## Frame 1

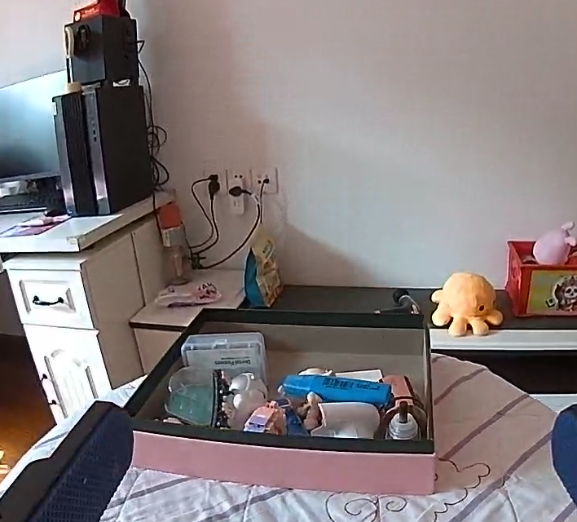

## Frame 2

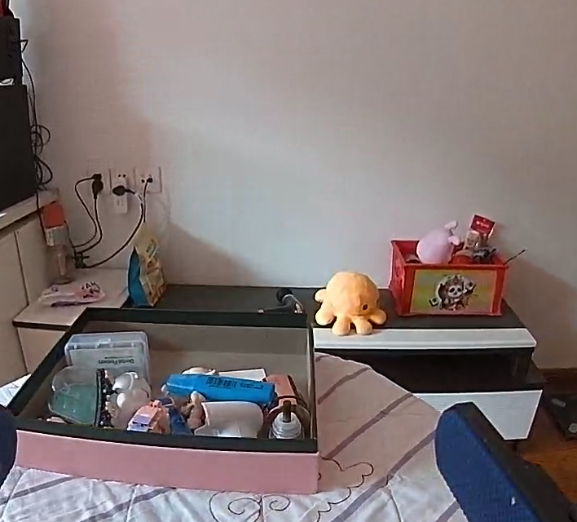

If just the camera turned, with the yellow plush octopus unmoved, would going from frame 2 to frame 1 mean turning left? yes
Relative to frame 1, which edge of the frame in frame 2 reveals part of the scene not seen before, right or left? right
